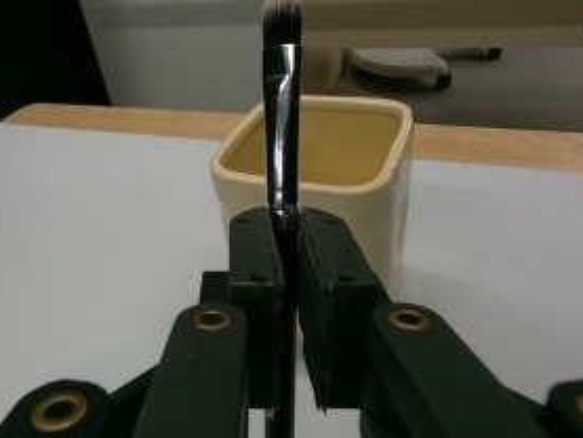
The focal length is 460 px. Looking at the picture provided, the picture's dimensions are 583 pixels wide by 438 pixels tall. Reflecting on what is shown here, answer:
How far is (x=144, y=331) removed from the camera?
270 mm

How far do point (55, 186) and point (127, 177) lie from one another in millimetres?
73

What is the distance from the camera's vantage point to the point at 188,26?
60.32 inches

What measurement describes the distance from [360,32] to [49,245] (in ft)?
4.110

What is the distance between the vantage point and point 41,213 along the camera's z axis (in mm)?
380

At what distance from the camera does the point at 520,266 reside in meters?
0.283

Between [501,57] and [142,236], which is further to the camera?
[501,57]

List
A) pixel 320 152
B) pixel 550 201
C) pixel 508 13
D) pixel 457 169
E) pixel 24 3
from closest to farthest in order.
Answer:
pixel 320 152, pixel 550 201, pixel 457 169, pixel 508 13, pixel 24 3

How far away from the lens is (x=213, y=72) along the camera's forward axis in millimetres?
1613

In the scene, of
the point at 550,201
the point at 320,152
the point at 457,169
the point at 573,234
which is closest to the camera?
the point at 320,152

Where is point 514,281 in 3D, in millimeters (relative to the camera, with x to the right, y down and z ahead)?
(127, 36, 275)

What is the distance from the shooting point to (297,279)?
0.312 feet

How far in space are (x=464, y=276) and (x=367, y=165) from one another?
0.300 feet

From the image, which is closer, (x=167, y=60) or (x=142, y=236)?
(x=142, y=236)

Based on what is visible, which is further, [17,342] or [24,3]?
[24,3]

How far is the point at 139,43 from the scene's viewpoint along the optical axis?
164.9 cm

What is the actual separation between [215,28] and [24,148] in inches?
45.77

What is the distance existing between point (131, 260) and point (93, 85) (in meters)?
1.552

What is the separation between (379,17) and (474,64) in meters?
0.817

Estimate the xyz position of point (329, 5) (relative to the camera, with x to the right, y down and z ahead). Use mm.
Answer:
(109, -630, 1361)

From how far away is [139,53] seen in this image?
1.677 metres

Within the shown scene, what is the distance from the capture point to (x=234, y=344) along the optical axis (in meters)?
0.065

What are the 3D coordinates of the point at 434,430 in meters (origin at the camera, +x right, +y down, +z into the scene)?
(0.016, 0.024, 0.053)
